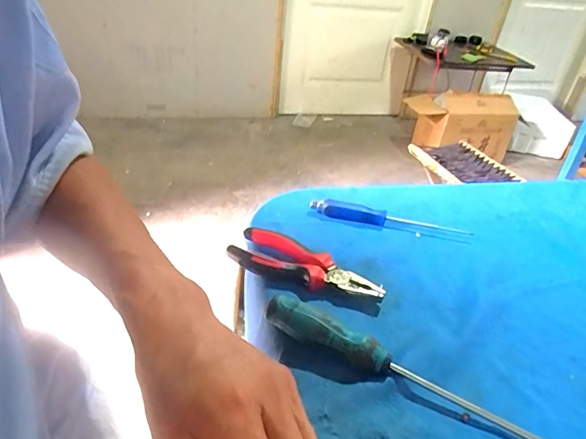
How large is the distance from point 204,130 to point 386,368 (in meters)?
2.039

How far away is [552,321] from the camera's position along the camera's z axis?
431mm

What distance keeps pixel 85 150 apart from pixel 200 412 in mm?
254

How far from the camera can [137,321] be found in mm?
274

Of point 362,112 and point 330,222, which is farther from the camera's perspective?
point 362,112

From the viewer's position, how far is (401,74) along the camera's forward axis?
238.5cm

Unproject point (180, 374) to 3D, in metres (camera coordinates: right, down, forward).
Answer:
(-0.056, 0.078, 0.226)

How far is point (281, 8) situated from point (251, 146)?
0.713 meters

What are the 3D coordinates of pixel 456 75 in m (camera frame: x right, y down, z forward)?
(0.896, -0.787, 2.461)

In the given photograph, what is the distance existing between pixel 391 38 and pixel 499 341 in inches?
86.79

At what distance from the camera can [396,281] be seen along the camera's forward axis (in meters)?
0.457

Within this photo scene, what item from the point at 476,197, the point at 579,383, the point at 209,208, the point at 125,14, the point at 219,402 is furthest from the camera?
the point at 125,14

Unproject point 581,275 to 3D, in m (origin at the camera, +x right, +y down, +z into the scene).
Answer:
(0.316, 0.061, 0.493)

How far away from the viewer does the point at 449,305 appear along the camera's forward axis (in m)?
0.433

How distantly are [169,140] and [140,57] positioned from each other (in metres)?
0.421

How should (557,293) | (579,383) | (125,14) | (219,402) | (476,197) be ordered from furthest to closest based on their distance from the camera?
1. (125,14)
2. (476,197)
3. (557,293)
4. (579,383)
5. (219,402)

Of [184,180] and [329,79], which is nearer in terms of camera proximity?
[184,180]

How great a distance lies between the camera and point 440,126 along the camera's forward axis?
207.5cm

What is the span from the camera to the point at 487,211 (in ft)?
1.974

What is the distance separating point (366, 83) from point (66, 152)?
2.314m

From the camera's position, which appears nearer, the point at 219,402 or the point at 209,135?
the point at 219,402

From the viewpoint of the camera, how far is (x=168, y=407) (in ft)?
0.772

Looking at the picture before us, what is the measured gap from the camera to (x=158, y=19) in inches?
80.95
